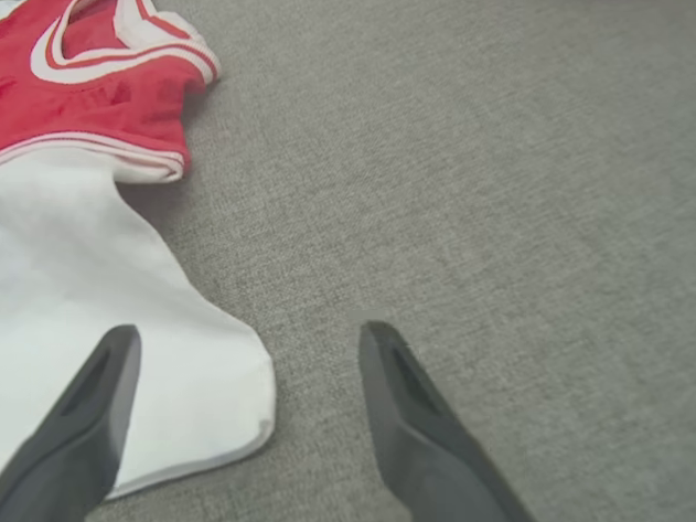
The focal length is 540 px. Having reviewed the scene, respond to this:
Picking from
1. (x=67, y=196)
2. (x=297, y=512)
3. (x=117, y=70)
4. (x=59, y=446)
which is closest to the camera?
(x=59, y=446)

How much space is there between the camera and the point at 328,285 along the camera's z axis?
13.8 centimetres

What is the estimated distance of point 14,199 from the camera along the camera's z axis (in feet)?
0.436

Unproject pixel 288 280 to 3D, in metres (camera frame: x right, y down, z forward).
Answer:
(-0.016, 0.005, 0.140)

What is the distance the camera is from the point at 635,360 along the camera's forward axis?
117mm

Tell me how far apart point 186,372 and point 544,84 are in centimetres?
12.7

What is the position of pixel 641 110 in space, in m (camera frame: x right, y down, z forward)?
(0.074, -0.038, 0.156)

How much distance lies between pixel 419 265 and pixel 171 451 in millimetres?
73

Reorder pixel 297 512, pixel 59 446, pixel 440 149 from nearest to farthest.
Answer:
pixel 59 446, pixel 297 512, pixel 440 149

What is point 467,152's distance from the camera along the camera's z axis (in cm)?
15.6

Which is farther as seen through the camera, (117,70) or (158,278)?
(117,70)

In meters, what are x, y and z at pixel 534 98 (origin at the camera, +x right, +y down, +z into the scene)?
(0.050, -0.045, 0.165)

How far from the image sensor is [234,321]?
0.129 m

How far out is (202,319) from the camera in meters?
0.130

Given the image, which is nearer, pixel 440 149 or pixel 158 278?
pixel 158 278

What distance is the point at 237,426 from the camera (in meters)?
0.117

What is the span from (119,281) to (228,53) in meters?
0.122

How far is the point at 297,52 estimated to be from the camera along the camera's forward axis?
0.670ft

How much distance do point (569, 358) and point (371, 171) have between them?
0.070 meters

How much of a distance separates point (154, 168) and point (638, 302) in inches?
4.88

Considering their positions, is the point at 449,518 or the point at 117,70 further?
the point at 117,70

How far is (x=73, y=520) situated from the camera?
6.8 cm

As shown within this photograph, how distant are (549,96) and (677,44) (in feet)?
0.125
